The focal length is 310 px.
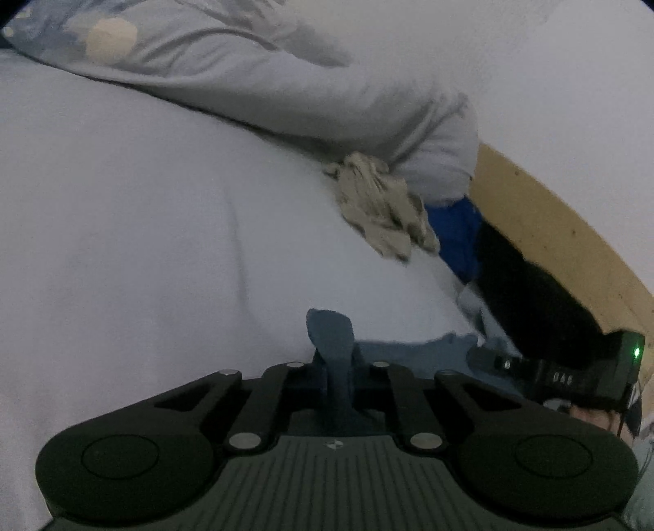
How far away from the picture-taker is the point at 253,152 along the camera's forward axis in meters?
0.36

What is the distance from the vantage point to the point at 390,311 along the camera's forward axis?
270 mm

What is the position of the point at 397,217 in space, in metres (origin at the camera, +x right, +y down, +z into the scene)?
(0.093, -0.093, 0.455)

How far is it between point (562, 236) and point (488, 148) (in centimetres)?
51.2

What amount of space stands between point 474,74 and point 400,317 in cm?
136.7

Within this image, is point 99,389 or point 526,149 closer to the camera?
point 99,389

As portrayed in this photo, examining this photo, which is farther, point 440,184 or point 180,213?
point 440,184

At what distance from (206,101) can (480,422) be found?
46.2 centimetres

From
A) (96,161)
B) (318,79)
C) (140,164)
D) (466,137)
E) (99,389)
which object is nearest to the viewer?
(99,389)

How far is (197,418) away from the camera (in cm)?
6.2

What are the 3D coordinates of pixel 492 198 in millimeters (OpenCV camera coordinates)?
(611, -315, 1055)

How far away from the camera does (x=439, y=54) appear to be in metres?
0.95

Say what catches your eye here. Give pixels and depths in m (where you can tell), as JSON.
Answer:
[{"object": "pale bed sheet", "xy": [143, 245], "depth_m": 0.136}, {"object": "bright blue cloth", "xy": [454, 233], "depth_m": 0.669}, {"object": "blue garment", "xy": [331, 327]}, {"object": "wooden board", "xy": [552, 229], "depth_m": 0.863}]

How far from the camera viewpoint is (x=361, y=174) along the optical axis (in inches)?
17.63

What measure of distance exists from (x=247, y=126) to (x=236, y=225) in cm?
31.5

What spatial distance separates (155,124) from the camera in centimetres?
24.7

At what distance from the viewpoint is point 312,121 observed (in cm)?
45.8

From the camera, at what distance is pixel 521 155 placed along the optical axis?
1.02 m
